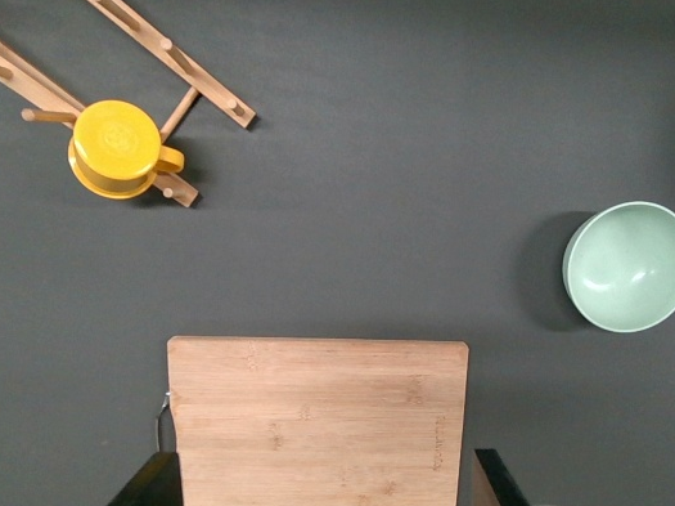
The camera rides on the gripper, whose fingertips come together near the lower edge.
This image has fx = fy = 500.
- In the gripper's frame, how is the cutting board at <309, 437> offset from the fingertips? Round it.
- It's 2 inches to the left, 5 inches down and 15 inches forward.
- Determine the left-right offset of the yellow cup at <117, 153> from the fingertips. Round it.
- 8 inches to the left, approximately.
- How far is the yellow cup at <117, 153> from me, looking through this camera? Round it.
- Approximately 16 inches.
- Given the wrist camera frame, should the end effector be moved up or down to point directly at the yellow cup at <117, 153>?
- Up, in the camera frame.
